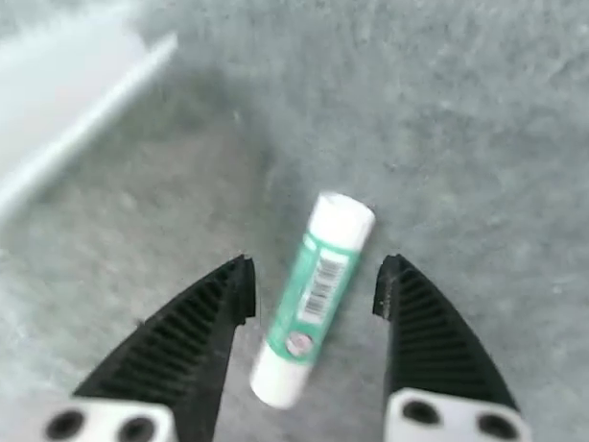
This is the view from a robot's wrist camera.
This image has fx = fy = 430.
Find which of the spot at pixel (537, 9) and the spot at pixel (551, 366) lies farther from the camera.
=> spot at pixel (551, 366)
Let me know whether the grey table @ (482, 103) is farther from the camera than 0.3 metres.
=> No.
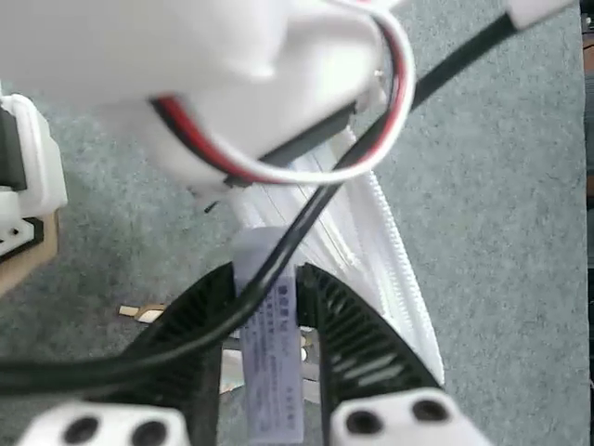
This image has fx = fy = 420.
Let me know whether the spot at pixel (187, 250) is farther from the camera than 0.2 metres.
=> Yes.
